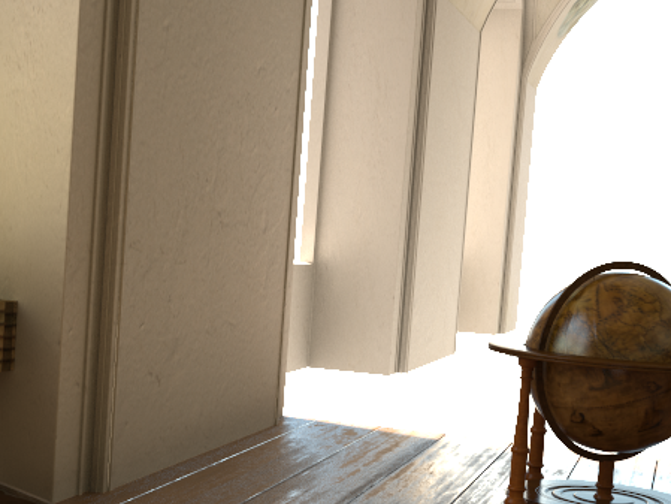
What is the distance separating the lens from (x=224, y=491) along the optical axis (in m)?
7.35

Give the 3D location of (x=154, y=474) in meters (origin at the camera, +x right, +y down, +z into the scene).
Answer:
(-1.06, 1.31, 7.67)

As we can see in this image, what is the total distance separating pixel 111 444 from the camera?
23.3 ft

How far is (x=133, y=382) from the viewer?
7.35 meters

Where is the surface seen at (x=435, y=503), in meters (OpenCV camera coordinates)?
(0.57, 1.42, 7.51)

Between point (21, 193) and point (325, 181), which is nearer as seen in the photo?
point (21, 193)

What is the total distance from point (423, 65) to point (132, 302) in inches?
313

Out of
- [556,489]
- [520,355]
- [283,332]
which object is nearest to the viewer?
[520,355]

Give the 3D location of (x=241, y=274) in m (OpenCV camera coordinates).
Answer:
(-0.64, 0.15, 9.02)

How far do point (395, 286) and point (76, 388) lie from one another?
302 inches

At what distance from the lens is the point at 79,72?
6661 mm

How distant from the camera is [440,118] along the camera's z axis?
15.4 m

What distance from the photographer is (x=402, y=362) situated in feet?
48.0

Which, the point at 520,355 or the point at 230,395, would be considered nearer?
the point at 520,355

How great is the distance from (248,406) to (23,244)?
3.09m

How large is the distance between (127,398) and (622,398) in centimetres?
267

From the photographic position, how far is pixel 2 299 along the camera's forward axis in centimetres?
671

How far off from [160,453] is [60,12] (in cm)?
269

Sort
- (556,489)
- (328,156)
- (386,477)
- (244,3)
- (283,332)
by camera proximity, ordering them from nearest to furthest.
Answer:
(556,489), (386,477), (244,3), (283,332), (328,156)

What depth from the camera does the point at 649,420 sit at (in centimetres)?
642

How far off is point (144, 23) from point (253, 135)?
1998mm

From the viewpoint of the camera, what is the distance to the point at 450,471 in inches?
338

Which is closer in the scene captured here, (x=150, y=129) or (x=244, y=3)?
(x=150, y=129)
